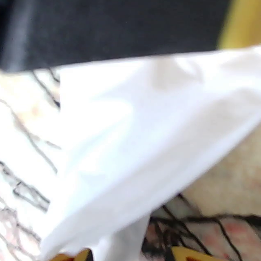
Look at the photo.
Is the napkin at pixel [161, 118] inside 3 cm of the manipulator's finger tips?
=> no
